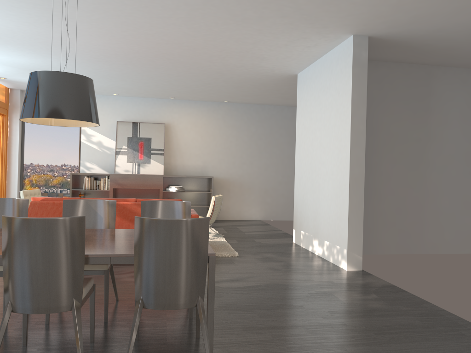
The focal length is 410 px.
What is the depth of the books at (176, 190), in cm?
1022.2
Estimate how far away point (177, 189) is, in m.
10.203
